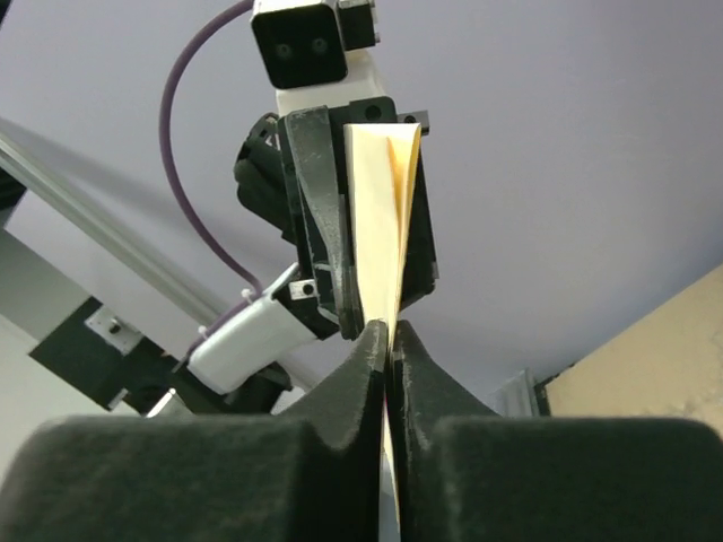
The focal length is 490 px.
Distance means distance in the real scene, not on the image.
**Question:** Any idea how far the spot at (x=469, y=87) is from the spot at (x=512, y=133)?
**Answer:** 0.083 m

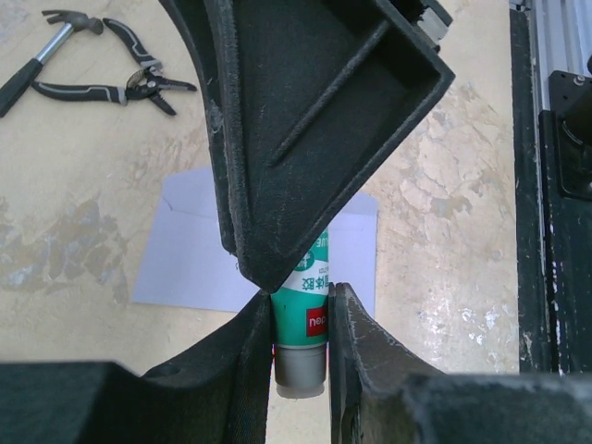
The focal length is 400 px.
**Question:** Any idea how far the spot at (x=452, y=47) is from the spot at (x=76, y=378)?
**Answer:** 0.612 m

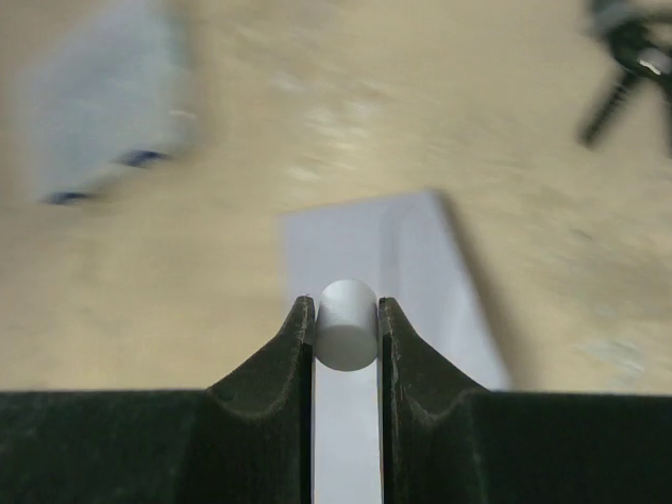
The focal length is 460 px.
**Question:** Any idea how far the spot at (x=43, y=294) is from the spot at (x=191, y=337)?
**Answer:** 0.237 m

